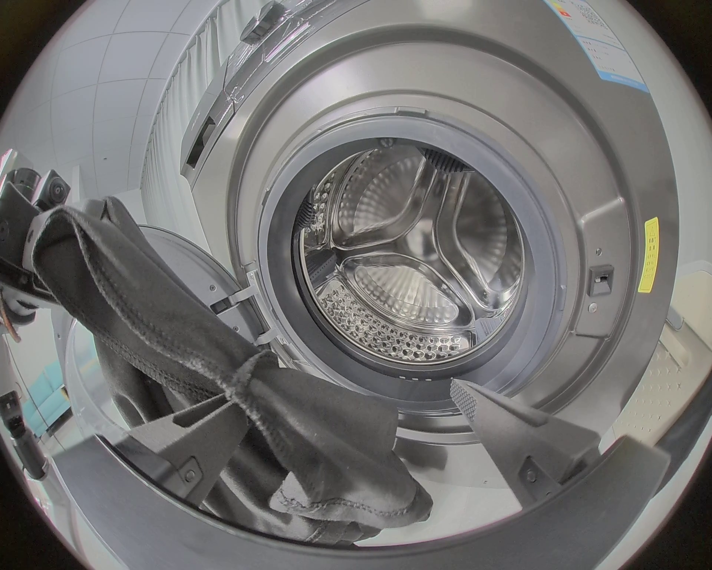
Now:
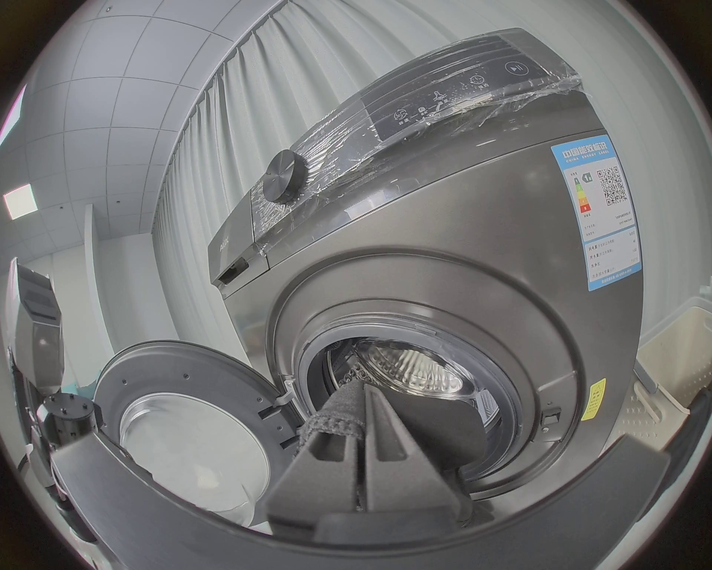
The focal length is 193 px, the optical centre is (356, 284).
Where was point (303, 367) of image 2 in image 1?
[263, 231]
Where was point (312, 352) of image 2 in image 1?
[272, 203]
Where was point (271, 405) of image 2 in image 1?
[227, 297]
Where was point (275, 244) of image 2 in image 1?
[244, 83]
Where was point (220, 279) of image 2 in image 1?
[189, 163]
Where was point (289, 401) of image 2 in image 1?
[250, 296]
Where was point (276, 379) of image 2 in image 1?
[238, 270]
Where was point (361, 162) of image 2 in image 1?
out of view
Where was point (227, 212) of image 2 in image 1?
hidden
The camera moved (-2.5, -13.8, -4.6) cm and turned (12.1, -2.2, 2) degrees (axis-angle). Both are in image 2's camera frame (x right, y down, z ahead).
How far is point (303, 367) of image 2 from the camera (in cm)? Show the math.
In image 1: (263, 231)
Lens distortion: too large to triangulate
Depth ≈ 27.7 cm
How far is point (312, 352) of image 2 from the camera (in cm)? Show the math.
In image 1: (272, 203)
Lens distortion: too large to triangulate
Depth ≈ 25.7 cm
